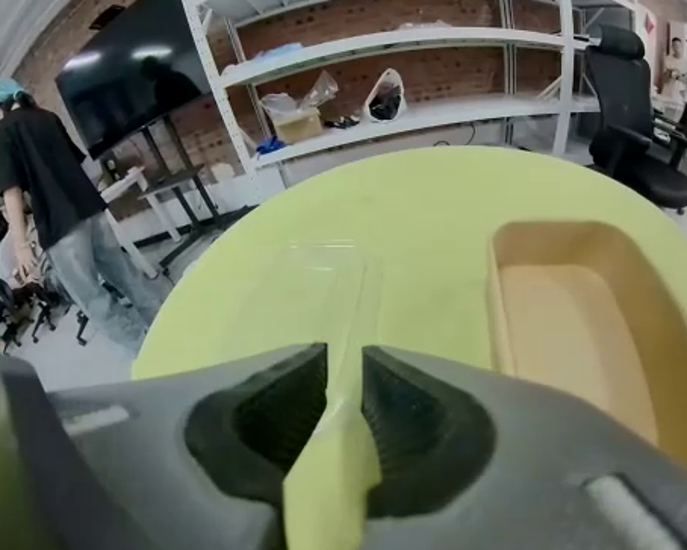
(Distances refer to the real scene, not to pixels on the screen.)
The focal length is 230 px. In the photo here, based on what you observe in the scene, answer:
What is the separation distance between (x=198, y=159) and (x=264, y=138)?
625 mm

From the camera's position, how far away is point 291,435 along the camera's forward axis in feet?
0.27

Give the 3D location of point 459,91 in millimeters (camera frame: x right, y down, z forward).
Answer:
(917, -1376, 1314)

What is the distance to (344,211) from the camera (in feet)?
0.93

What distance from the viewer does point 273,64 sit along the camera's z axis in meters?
0.71

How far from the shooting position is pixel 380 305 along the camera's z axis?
0.18 meters

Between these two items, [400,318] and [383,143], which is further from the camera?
[383,143]

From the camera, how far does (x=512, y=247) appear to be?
0.15 metres

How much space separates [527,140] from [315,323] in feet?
8.10

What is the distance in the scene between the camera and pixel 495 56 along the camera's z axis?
1.08 meters

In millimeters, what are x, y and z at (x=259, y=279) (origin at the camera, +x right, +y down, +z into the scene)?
(-88, 6, 235)

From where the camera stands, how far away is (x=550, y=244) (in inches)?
5.35

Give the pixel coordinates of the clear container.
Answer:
(282, 284)

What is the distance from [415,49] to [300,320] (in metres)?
1.91

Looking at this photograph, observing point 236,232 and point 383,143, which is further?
point 383,143

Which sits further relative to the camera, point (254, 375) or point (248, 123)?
point (248, 123)

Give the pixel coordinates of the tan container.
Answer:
(593, 320)

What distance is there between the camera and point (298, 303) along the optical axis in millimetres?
204

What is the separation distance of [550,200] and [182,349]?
0.43m
